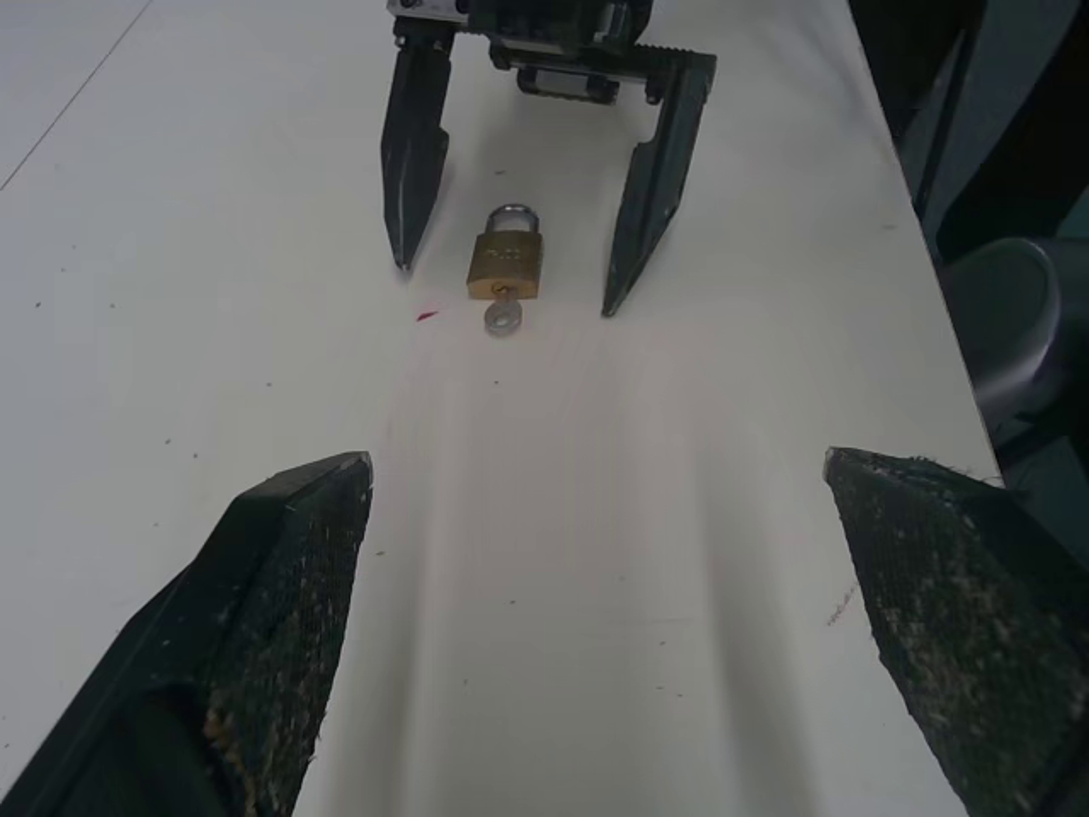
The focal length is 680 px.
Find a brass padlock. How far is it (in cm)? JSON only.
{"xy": [506, 257], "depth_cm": 21.8}
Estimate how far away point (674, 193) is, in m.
0.20
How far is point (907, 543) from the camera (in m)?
0.08
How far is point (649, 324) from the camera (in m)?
0.21
